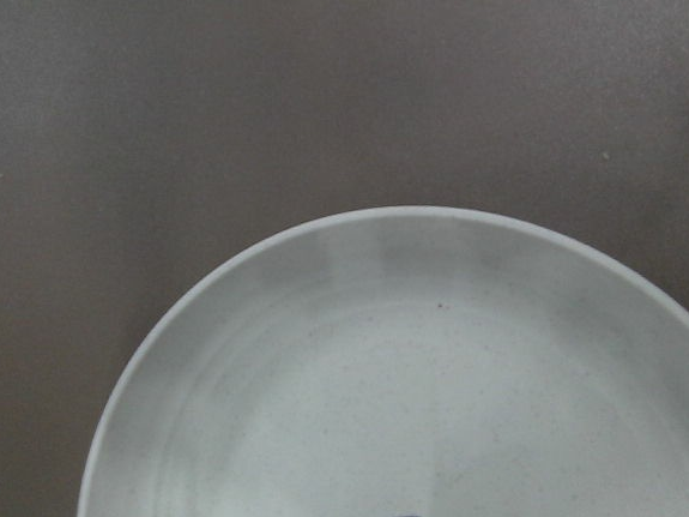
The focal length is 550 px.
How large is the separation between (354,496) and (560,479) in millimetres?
64

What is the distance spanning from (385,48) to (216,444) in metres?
0.149

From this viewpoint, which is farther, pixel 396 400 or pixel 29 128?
pixel 29 128

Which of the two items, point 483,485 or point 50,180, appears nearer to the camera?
point 483,485

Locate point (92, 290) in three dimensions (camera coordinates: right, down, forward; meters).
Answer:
(-0.097, 0.013, 0.216)

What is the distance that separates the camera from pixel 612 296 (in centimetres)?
15.1

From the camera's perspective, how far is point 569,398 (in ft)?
0.541

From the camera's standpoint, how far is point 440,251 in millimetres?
167

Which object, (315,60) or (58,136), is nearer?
(315,60)

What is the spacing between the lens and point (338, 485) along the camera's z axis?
180 mm

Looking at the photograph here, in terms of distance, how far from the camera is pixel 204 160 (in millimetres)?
210

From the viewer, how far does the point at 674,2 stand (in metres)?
0.174

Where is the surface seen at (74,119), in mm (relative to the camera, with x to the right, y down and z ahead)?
(-109, -56, 227)

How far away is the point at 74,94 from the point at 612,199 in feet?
0.681

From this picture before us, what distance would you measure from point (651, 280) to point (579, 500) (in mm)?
70

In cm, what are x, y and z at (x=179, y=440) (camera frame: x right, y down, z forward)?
(-5.5, 6.0, 18.4)

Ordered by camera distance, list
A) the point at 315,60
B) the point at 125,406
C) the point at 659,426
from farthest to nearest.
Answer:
1. the point at 315,60
2. the point at 125,406
3. the point at 659,426

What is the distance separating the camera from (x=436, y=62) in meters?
0.192

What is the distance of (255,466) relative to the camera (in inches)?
7.36

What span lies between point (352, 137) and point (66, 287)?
0.126 m

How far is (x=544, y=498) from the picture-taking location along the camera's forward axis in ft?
0.537

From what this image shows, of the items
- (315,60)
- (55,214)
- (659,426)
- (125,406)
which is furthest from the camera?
(55,214)

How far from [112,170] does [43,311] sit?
0.062 meters
